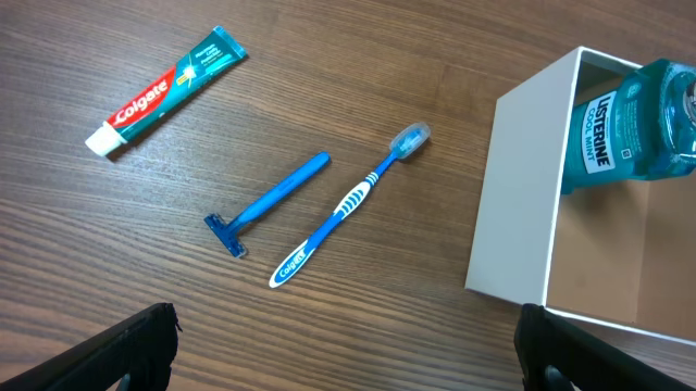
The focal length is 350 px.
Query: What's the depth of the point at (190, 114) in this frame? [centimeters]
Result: About 29.5 centimeters.
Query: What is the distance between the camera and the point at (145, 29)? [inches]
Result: About 11.7 inches.
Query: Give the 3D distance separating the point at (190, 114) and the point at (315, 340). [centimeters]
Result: About 21.5 centimeters.
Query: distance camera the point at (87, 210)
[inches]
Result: About 10.8 inches.
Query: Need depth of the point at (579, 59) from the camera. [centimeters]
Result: About 24.1 centimeters.
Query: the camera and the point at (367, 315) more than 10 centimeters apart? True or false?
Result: True.
